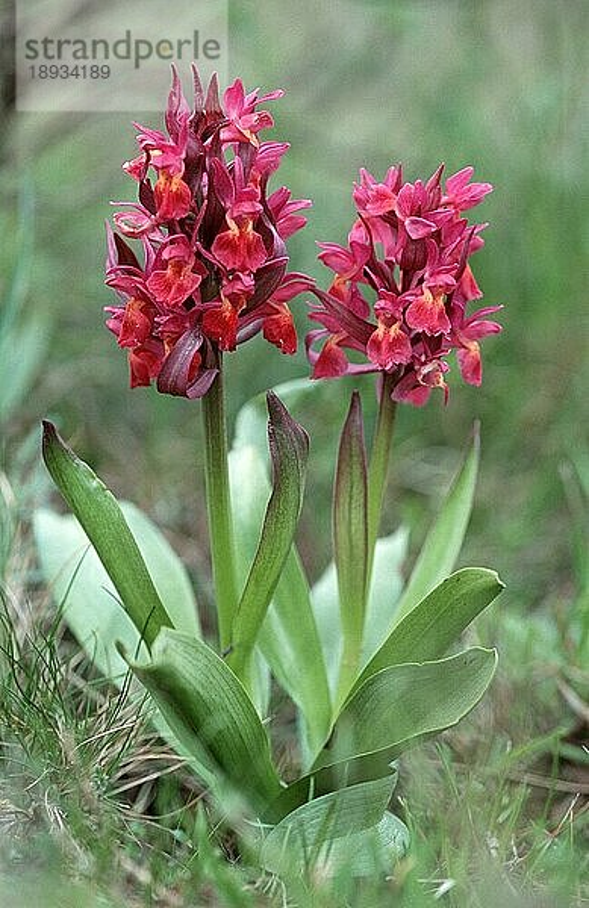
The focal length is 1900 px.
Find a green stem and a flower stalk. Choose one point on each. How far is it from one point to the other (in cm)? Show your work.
Green stem: pixel (374, 524), depth: about 44.5 cm
Flower stalk: pixel (218, 509), depth: about 43.5 cm
Difference across the image: about 3.6 cm
Depth difference = 44.5 - 43.5 = 1.0 cm
Total distance = sqrt(difference across the image^2 + depth difference^2) = sqrt(3.6^2 + 1.0^2) = 3.7 cm
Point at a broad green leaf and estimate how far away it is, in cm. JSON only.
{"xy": [283, 606], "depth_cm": 47.1}
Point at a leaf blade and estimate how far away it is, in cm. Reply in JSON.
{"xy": [444, 534], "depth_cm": 47.4}
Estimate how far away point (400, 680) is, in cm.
41.2
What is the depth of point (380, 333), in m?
0.42
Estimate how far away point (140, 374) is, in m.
0.42
